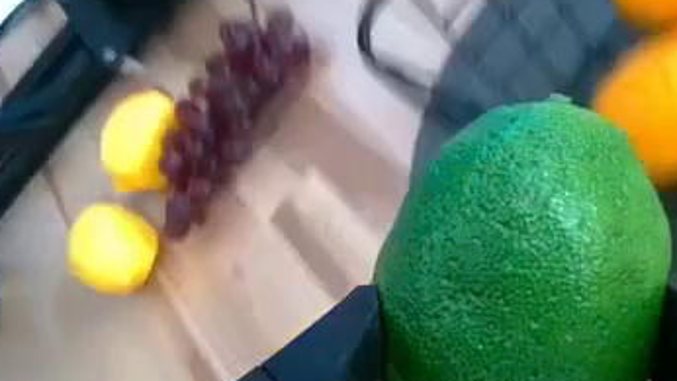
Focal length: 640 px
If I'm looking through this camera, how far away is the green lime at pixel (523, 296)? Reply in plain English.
I'd estimate 0.084 meters.
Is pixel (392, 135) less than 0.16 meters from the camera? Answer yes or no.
No
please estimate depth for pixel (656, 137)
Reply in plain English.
Somewhere near 0.250 meters.
